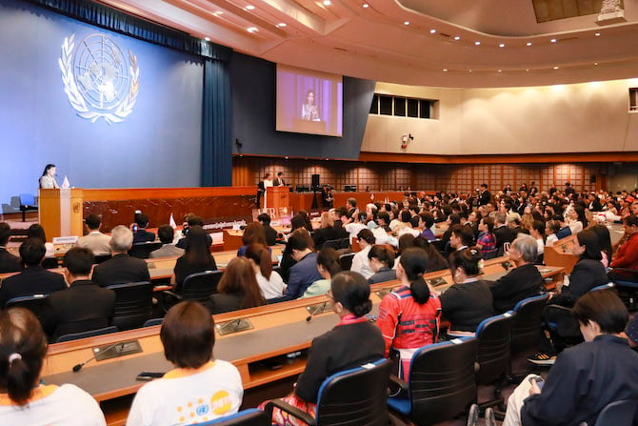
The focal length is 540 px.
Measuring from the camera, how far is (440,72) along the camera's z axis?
2171 centimetres

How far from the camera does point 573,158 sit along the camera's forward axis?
22839 millimetres

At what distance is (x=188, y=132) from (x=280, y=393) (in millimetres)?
12996

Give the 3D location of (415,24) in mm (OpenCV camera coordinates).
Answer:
(2846, -5556, 15719)

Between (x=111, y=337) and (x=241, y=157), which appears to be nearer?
(x=111, y=337)

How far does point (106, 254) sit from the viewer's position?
6162 mm

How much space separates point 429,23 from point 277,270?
1211 cm

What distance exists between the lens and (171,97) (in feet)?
49.1

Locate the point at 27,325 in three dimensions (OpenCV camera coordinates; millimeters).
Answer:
(-925, 354, 1747)

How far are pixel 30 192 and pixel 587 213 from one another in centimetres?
1238

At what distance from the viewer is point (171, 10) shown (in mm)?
13353

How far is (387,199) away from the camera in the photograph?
69.2 ft

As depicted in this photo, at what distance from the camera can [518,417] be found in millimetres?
2580

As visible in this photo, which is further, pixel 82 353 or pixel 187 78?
pixel 187 78

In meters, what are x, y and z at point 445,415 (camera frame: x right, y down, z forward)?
(0.70, 1.11, 3.04)

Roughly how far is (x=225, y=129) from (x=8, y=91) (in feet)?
22.7

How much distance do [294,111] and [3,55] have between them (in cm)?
1008

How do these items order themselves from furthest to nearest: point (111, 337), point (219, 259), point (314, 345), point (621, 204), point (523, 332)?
1. point (621, 204)
2. point (219, 259)
3. point (523, 332)
4. point (111, 337)
5. point (314, 345)

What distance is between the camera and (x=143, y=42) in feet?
45.6

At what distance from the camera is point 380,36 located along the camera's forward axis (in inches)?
650

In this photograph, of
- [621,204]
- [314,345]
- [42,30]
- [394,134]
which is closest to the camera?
[314,345]

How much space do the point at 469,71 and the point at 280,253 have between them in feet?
57.6

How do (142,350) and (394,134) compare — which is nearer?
(142,350)
